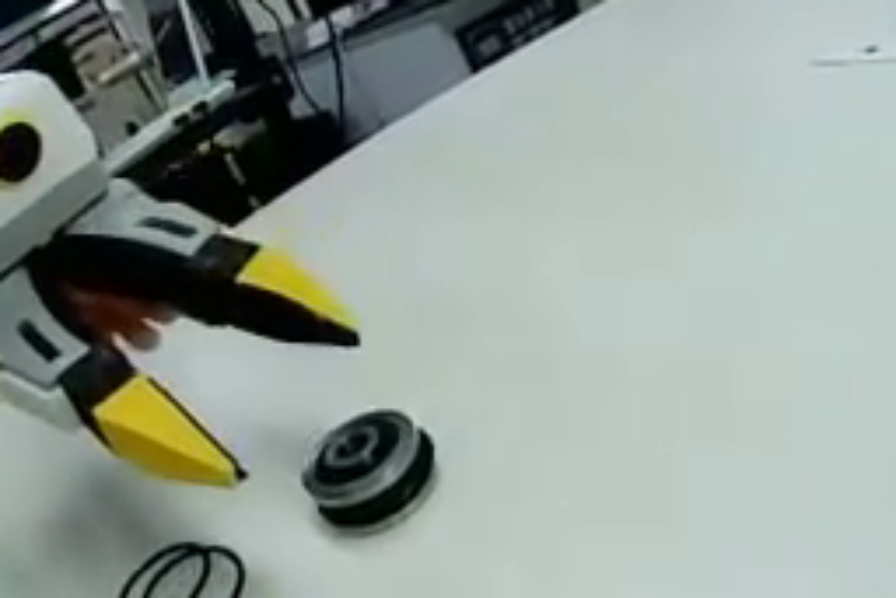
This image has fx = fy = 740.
Query: What does the wheel at (365,466) measure across in centimeters?
Result: 4.2 centimeters
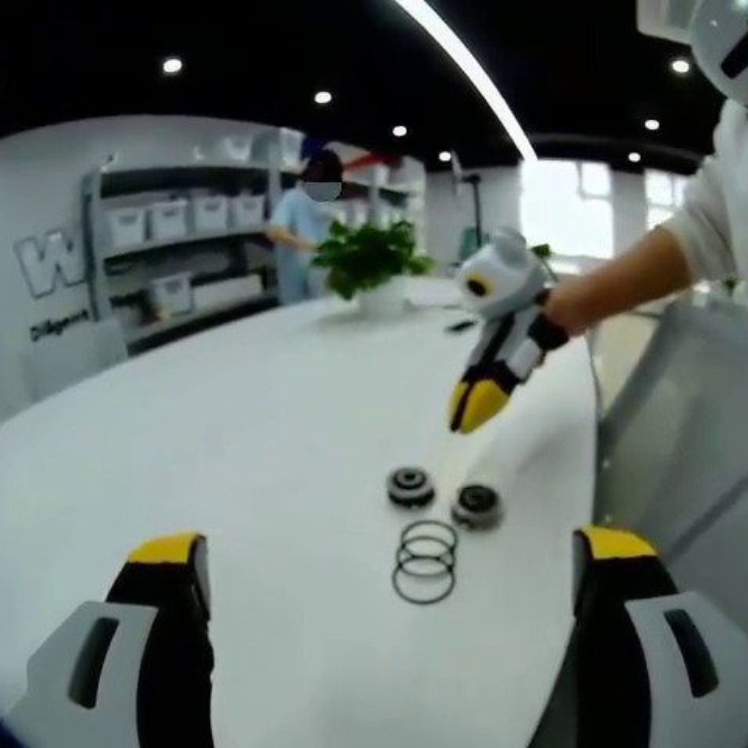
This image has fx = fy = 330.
Query: What does the wheels at (410,488) measure across in centimeters?
Result: 4.0 centimeters
